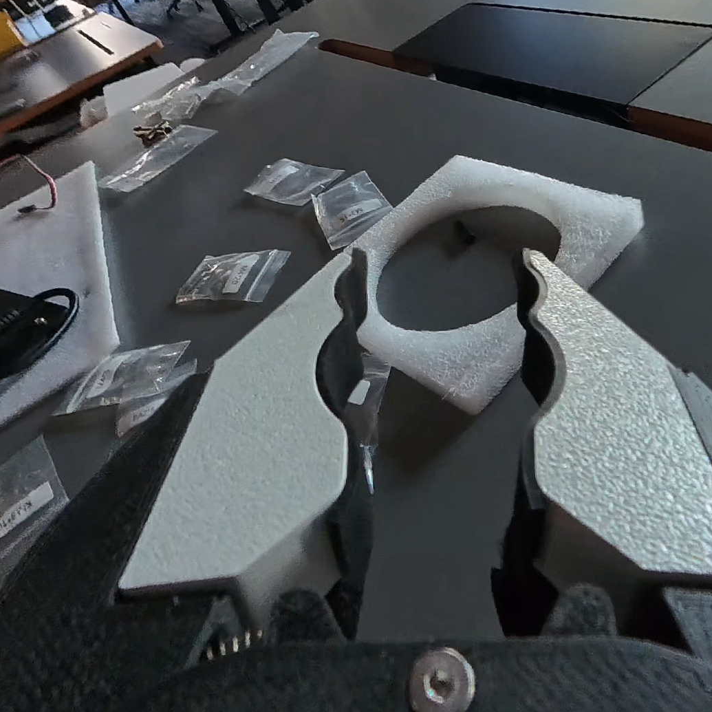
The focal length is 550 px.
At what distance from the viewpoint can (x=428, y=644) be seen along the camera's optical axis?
0.183 feet

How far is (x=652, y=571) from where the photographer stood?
0.061 m

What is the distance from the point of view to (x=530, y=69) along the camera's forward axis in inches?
13.84

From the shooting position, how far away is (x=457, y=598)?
16.9 cm

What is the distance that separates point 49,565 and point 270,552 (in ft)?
0.083

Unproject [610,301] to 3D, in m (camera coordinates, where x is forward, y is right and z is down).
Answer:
(0.208, 0.103, -0.022)

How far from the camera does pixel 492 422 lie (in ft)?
0.656

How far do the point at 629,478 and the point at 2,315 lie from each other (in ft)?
1.239

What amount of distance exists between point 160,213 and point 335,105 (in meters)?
0.156

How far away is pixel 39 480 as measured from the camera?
0.283 meters

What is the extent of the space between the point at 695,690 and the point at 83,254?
442 mm

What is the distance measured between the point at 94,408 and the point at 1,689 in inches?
9.96

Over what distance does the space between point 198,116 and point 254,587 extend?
549 millimetres

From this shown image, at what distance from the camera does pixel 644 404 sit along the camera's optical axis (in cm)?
8.1

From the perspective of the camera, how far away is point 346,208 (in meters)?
0.322

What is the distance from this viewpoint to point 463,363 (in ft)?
0.673

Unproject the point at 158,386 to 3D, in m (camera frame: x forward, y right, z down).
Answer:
(0.292, -0.091, 0.012)

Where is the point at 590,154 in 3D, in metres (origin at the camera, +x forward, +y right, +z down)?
(0.269, 0.125, -0.108)
